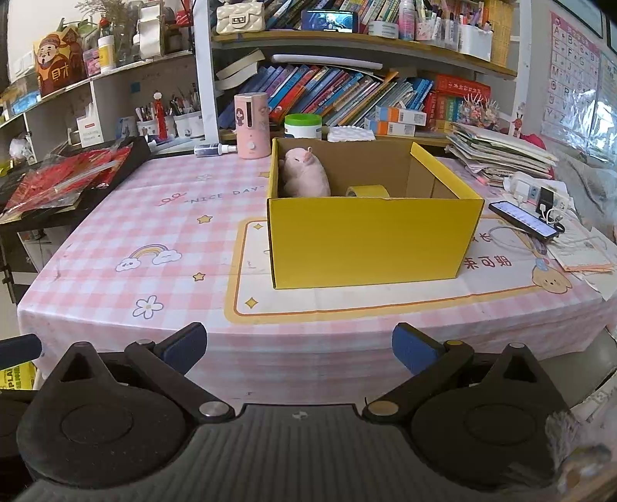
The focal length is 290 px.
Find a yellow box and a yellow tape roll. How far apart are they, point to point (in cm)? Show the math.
Yellow box: at (337, 239), depth: about 29.0 cm
Yellow tape roll: at (373, 189), depth: about 36.4 cm
Offset in the image plane: about 9.4 cm
Depth offset = 36.4 - 29.0 = 7.4 cm
Straight-line distance = sqrt(offset in the image plane^2 + depth offset^2) = sqrt(9.4^2 + 7.4^2) = 12.0 cm
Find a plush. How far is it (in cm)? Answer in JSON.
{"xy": [305, 178], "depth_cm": 40.4}
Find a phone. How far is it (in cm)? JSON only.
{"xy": [506, 209], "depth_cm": 47.6}
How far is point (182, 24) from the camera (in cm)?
59.2
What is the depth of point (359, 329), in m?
0.290
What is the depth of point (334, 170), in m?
0.459
